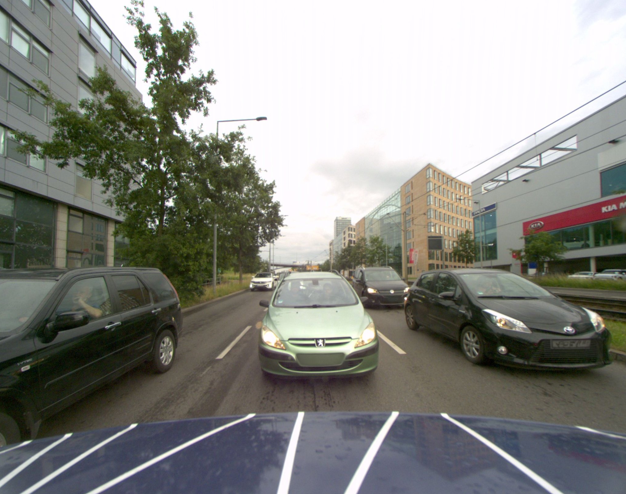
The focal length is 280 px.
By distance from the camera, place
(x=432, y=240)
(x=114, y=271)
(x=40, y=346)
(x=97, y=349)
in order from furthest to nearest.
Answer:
1. (x=432, y=240)
2. (x=114, y=271)
3. (x=97, y=349)
4. (x=40, y=346)

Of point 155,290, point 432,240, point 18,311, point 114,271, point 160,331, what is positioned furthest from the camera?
point 432,240

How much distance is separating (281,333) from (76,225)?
2631cm

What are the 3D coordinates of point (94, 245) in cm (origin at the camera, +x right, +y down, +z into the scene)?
(-1855, -12, 2304)

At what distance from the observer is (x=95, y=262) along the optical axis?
23049 millimetres

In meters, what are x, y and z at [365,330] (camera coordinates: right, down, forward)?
(0.74, 1.19, 3.88)

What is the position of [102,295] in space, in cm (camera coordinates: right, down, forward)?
(-251, 59, 319)

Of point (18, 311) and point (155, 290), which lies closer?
point (18, 311)

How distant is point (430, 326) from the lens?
5.63m

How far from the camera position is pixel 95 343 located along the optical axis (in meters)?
2.76

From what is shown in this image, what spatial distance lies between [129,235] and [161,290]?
34.2 feet

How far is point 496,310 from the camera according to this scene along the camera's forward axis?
4.41 metres

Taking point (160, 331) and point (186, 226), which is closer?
point (160, 331)

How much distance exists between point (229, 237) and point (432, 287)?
22102mm

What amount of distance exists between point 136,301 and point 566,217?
48847 millimetres

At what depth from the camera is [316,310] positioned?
5.43m

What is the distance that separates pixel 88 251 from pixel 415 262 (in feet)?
218

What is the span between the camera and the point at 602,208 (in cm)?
3354

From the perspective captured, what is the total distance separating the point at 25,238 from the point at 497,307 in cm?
2514

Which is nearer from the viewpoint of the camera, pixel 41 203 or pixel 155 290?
pixel 155 290

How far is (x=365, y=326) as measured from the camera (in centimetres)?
399

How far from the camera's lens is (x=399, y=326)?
25.3 ft

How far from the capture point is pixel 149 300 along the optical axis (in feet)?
13.3
